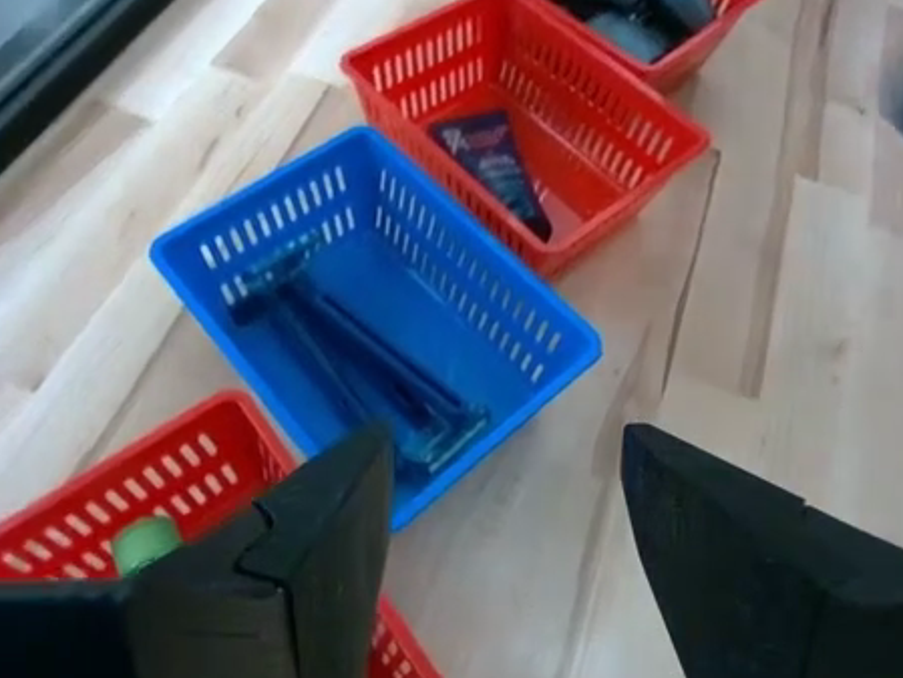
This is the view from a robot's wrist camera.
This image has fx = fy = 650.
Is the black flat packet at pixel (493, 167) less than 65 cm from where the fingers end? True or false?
True
